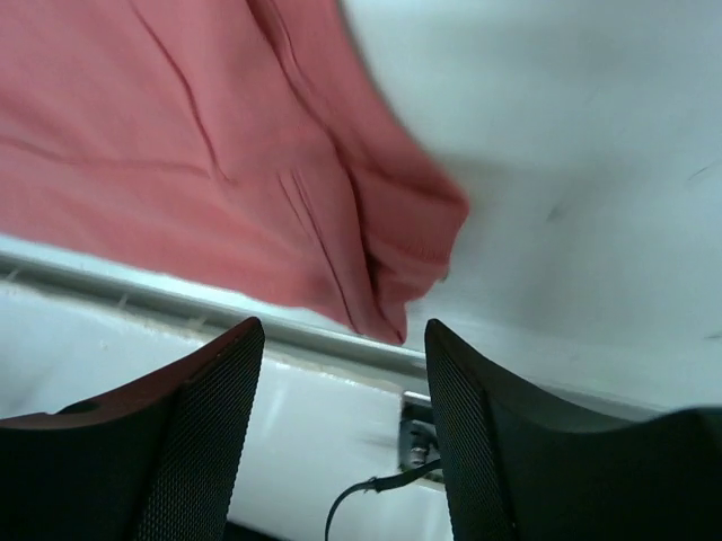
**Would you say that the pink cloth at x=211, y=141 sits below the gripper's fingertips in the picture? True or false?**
false

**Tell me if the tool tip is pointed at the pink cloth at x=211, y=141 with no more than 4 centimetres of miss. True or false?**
false

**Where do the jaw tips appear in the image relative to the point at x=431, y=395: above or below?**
above

